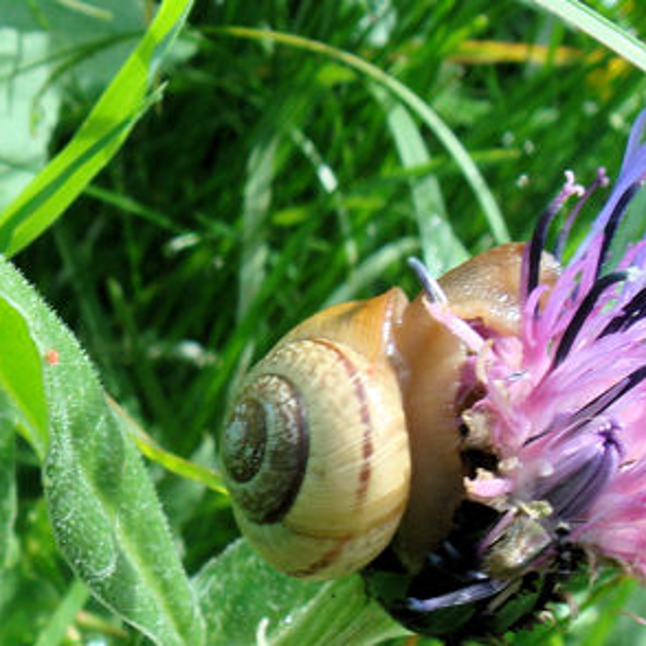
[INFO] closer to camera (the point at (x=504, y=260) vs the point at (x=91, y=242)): the point at (x=504, y=260)
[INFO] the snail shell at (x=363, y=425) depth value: 11.2cm
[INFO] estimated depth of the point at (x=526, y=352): 12.0cm
